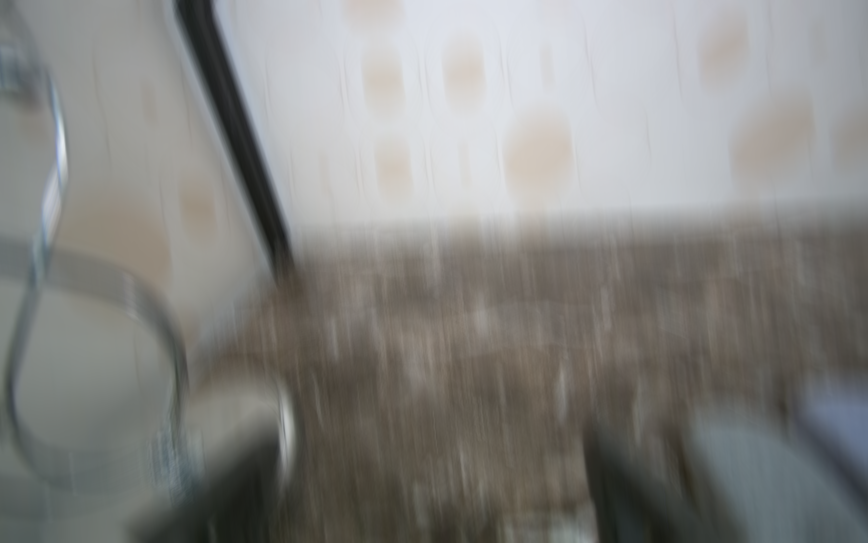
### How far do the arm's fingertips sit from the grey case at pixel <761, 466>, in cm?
19.2

